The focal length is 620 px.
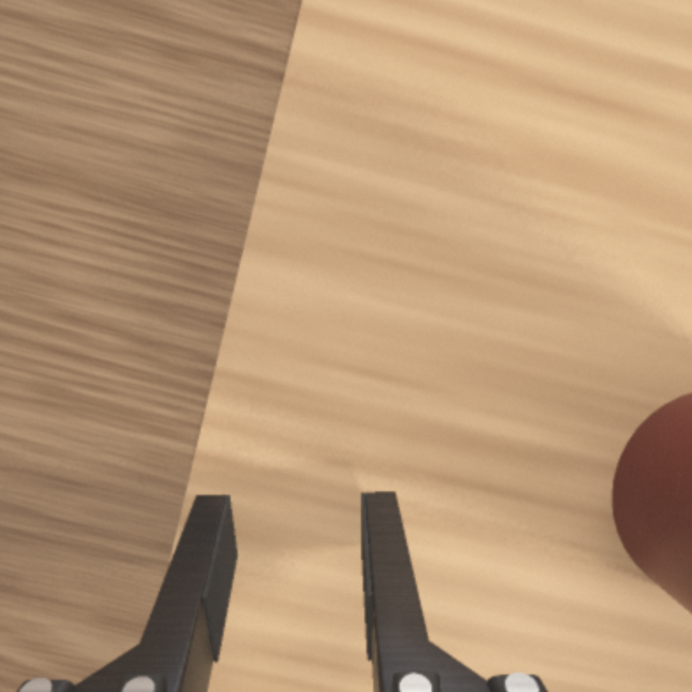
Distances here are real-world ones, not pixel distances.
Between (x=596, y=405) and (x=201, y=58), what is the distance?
119 millimetres

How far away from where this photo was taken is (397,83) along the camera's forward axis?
0.468 feet

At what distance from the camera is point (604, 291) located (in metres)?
0.146

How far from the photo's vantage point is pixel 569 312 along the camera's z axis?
0.145 m

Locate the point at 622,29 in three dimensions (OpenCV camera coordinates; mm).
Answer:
(62, -71, 147)

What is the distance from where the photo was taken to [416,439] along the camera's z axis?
14.1 cm

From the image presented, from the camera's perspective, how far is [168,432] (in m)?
0.138

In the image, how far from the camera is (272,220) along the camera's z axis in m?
0.140

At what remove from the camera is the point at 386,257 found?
14.2 cm

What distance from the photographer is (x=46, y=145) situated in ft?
0.449

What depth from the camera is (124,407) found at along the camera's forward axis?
137 mm

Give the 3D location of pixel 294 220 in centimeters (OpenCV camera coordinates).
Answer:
(-1.2, -2.8, 14.0)

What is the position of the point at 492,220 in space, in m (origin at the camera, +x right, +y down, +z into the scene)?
(0.033, -0.028, 0.144)

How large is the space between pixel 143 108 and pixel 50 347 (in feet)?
0.187
